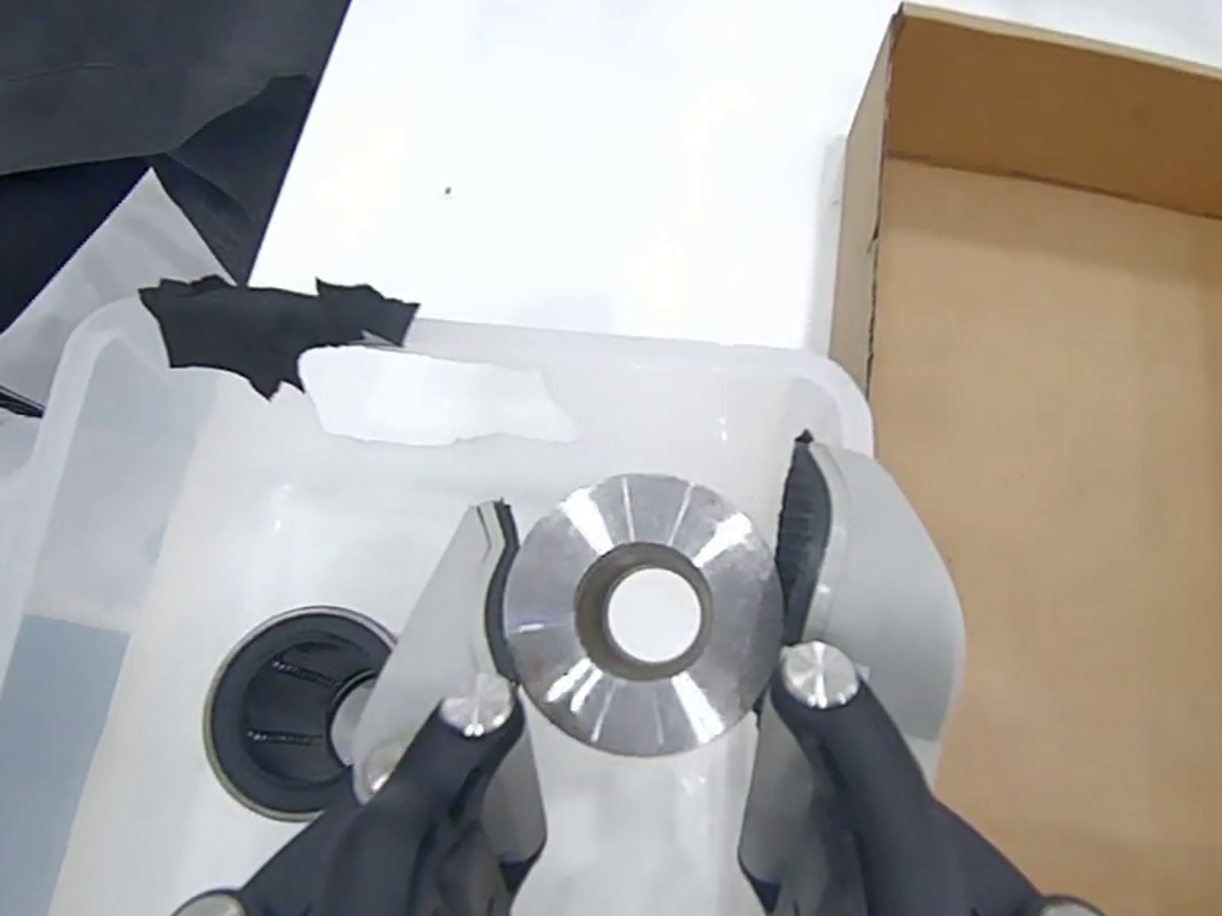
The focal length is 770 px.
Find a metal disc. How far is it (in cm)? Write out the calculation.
Pixel: (633, 522)
Opposite edges: (642, 474), (642, 755)
Size in the image = 755 - 474 = 281 px
True size ≈ 4.1 cm
Distance = focal length * true size / size in the image = 770 * 4.1 / 281 = 11.2 cm
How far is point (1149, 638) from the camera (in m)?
0.278
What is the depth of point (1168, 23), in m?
0.381
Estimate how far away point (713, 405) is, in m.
0.213
